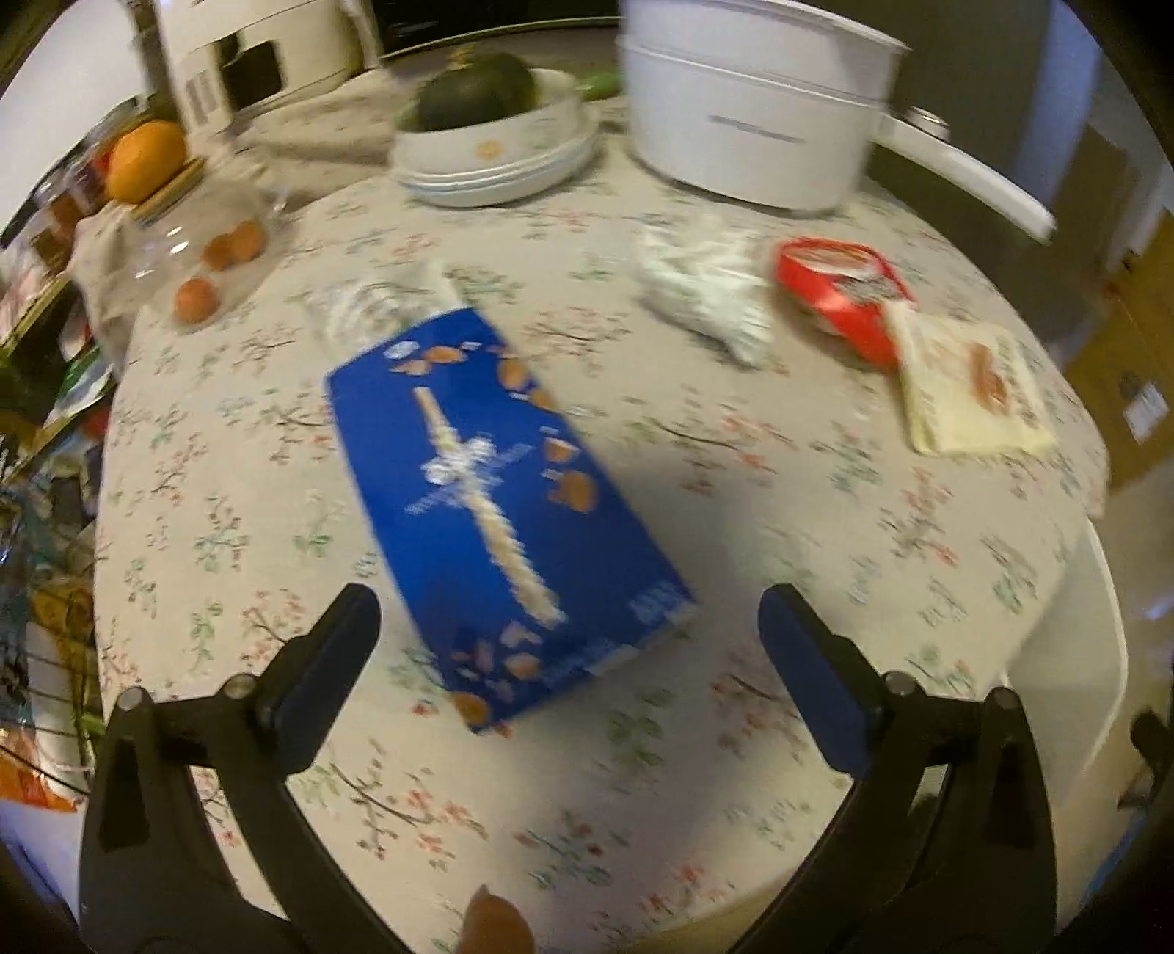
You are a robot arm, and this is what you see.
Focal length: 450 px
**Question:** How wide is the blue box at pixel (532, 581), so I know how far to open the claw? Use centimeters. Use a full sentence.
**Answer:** The real-world width of the blue box at pixel (532, 581) is close to 8.8 centimeters.

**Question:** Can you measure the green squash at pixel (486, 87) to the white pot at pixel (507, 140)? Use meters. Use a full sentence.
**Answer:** The straight-line distance between the green squash at pixel (486, 87) and the white pot at pixel (507, 140) is 0.052 meters.

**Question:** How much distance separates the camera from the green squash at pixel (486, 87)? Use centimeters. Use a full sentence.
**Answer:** The camera sees the green squash at pixel (486, 87) at a depth of 23.3 centimeters.

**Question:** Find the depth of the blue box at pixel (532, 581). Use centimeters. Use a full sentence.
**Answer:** The distance between the lens and the blue box at pixel (532, 581) is 15.0 centimeters.

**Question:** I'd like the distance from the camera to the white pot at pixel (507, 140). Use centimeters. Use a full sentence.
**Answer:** Relative to the camera, the white pot at pixel (507, 140) sits at a depth of 24.6 centimeters.

